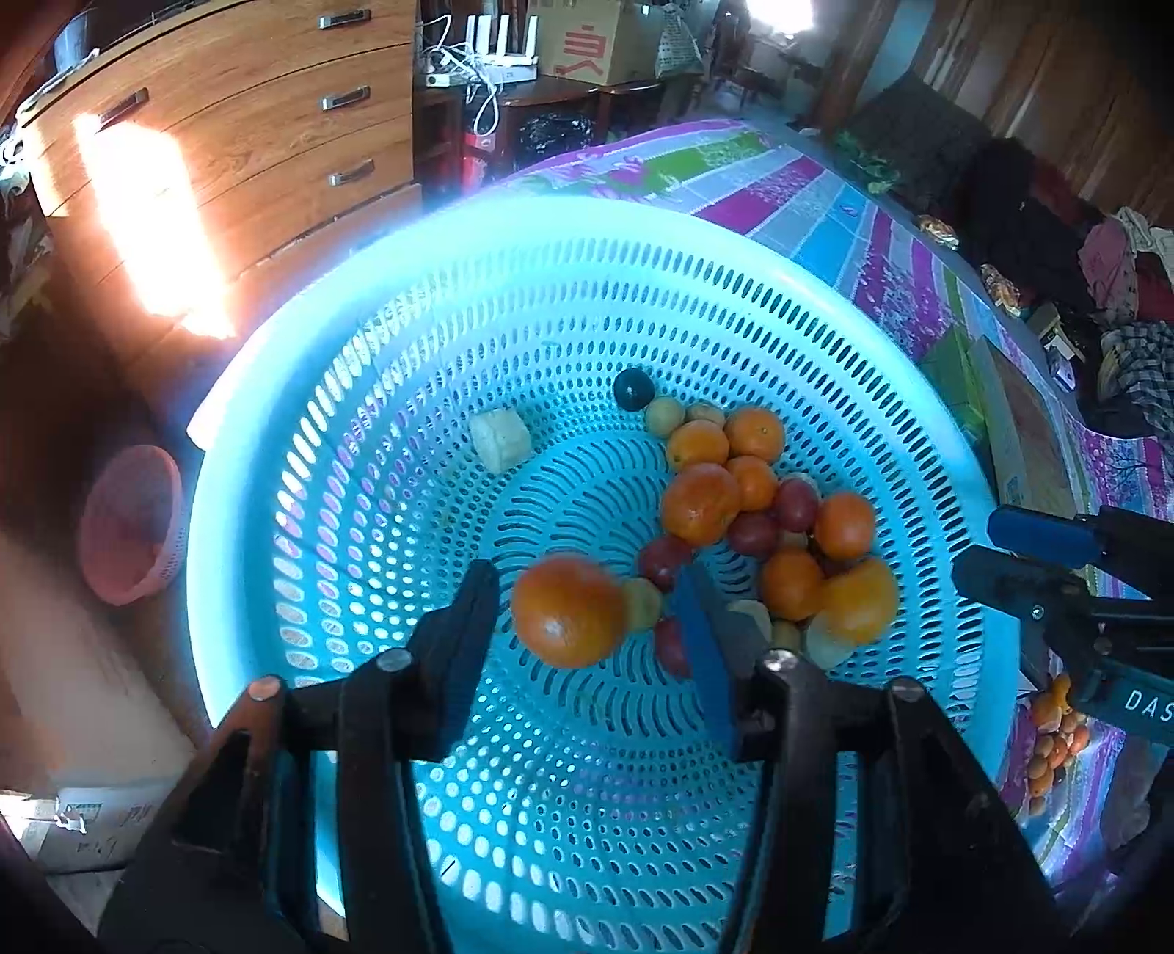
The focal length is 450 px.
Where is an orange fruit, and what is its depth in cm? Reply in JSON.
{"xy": [703, 501], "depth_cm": 21.1}
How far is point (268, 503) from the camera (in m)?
0.102
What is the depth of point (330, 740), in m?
0.061
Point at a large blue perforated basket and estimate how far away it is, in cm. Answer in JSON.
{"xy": [588, 816], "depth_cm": 14.6}
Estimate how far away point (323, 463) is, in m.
0.135
